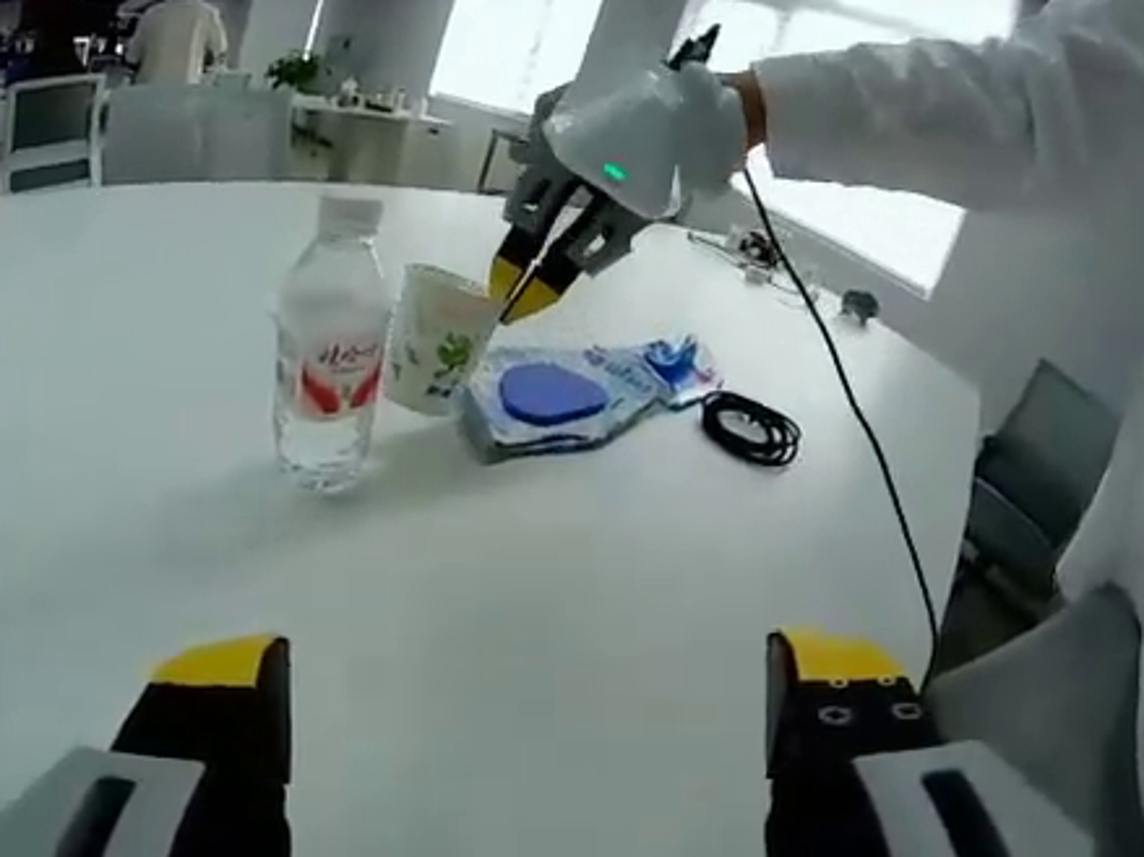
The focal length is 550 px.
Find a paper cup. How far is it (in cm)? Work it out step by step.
Location: (446, 313)
Edge pixels: (414, 407), (457, 276)
Apparent size = sqrt((457 - 414)**2 + (407 - 276)**2) = 138 px
Actual size ~ 8.5 cm
Depth = focal length * actual size / apparent size = 550 * 8.5 / 138 = 33.9 cm
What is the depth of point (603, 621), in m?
0.291
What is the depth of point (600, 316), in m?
0.718
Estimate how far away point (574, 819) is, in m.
0.186
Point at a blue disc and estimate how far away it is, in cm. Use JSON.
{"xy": [545, 394], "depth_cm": 46.8}
